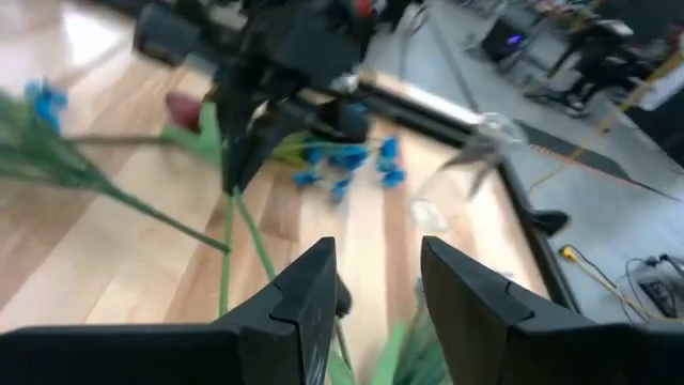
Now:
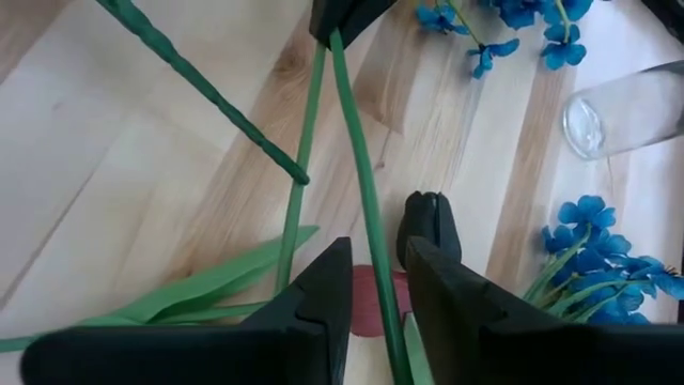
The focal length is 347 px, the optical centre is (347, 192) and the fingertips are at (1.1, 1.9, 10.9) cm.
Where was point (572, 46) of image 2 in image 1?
[396, 172]
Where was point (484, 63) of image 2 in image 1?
[341, 192]
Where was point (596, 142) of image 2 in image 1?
[441, 221]
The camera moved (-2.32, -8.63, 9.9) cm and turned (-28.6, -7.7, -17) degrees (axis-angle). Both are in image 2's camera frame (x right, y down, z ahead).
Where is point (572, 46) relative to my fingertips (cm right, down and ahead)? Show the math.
Same point in image 1: (396, 172)
Lens distortion: small
With the camera's turn undone = (396, 172) rotated by (28.6, 7.7, 17) degrees = (491, 3)
Parallax in x = 491 - 572 = -81 px
Pixels from centre = 491 - 347 = 144 px
Depth = (focal length * move right - pixels from centre * move ahead) / parallax = (347 * (-2.32) - 144 * 9.9) / (-81) = (-805.04 - 1425.6) / (-81) = -2230.64 / (-81) = 27.5 cm
Right of the camera ~ 18.1 cm
Down from the camera ~ -11.7 cm
Offset = (right, down, depth) - fingertips = (18.1, -11.7, 27.5) - (1.1, 1.9, 10.9) = (17.0, -13.6, 16.6) cm
Between the fingers? no
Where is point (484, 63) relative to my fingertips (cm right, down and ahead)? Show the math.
Same point in image 1: (341, 192)
Lens distortion: small
With the camera's turn undone = (341, 192) rotated by (28.6, 7.7, 17) degrees = (420, 10)
Parallax in x = 420 - 484 = -64 px
Pixels from centre = 420 - 347 = 73 px
Depth = (focal length * move right - pixels from centre * move ahead) / parallax = (347 * (-2.32) - 73 * 9.9) / (-64) = (-805.04 - 722.7) / (-64) = -1527.74 / (-64) = 23.9 cm
Right of the camera = (x - centre x) * depth / focal length = (484 - 347) * 23.9 / 347 = 9.4 cm
Down from the camera = (y - centre y) * depth / focal length = (63 - 192) * 23.9 / 347 = -8.9 cm
Offset = (right, down, depth) - fingertips = (9.4, -8.9, 23.9) - (1.1, 1.9, 10.9) = (8.3, -10.8, 13.0) cm
Between the fingers? no
